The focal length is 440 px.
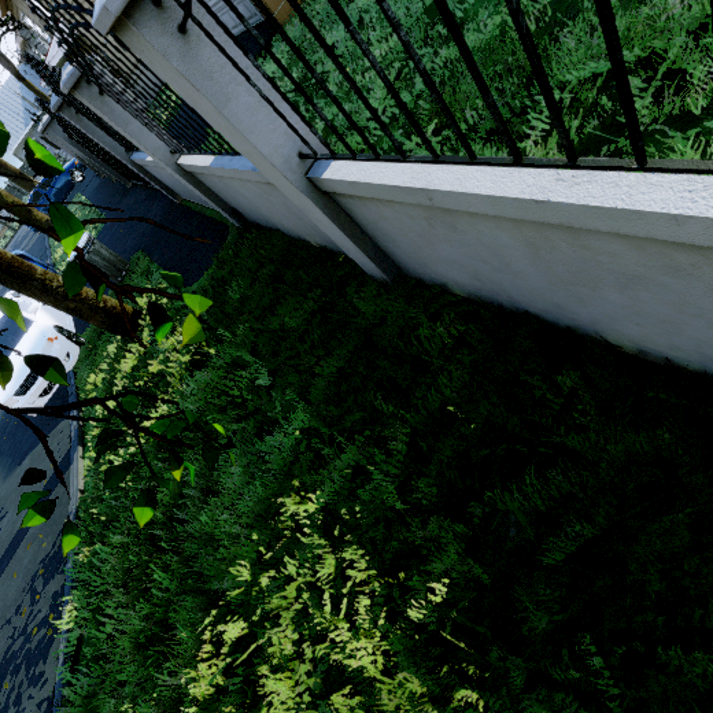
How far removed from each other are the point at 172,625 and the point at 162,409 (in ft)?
8.62

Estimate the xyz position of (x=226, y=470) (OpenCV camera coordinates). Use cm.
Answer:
(-119, 106, 406)

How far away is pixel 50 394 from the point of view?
8.58 metres

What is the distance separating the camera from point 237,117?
272cm

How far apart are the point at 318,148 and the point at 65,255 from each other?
1723cm

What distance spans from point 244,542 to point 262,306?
2887 mm

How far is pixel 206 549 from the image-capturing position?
3.81 meters

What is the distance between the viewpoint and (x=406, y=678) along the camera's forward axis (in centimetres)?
224

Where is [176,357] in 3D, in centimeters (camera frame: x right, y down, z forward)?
(-228, 1, 567)

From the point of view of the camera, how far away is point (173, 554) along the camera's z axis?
13.7 feet

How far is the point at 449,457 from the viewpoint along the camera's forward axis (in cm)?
271

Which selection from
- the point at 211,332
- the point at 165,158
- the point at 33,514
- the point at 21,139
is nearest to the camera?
the point at 33,514

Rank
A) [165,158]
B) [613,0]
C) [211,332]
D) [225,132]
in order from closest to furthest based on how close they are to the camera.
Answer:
[225,132] < [613,0] < [211,332] < [165,158]

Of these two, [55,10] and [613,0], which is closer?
[613,0]

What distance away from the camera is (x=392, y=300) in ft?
12.9

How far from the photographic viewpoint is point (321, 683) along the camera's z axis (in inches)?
106

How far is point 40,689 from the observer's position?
4.64 metres

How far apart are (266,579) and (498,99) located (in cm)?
405

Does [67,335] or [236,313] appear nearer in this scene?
[236,313]

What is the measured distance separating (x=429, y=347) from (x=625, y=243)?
6.00 feet

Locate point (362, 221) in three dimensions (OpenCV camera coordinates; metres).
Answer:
(0.05, -0.99, 3.25)

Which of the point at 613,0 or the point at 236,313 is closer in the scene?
the point at 613,0

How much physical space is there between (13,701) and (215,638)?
363 centimetres
